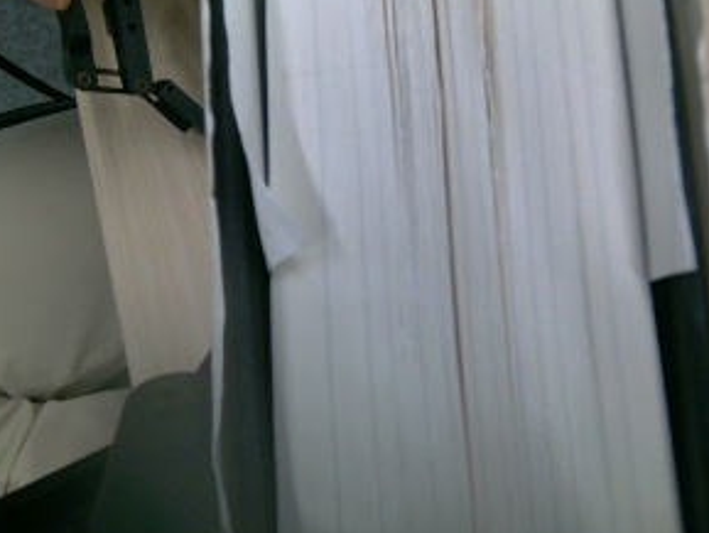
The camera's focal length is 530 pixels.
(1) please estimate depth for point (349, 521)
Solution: The camera is 0.06 metres from point (349, 521).
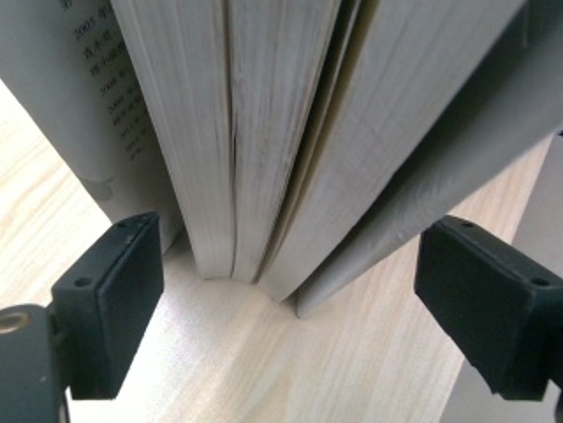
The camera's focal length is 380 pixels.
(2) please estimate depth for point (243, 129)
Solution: The camera is 0.07 metres from point (243, 129).
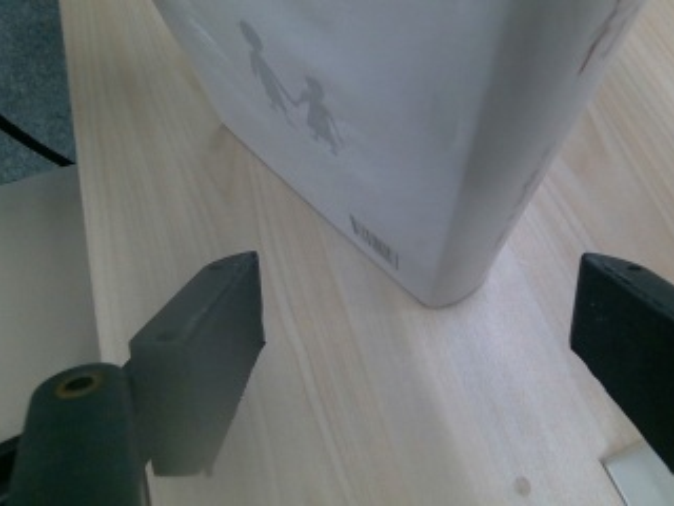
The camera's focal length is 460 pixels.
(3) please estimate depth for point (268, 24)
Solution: The camera is 0.12 metres from point (268, 24).
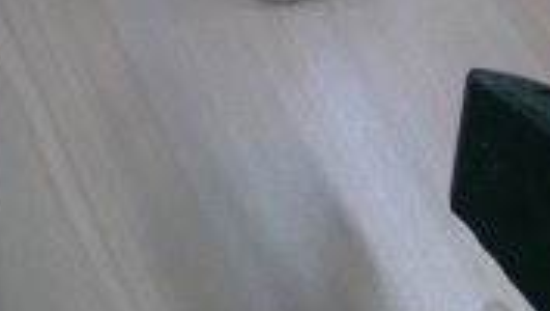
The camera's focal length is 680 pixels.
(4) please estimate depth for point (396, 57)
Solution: The camera is 0.16 metres from point (396, 57).
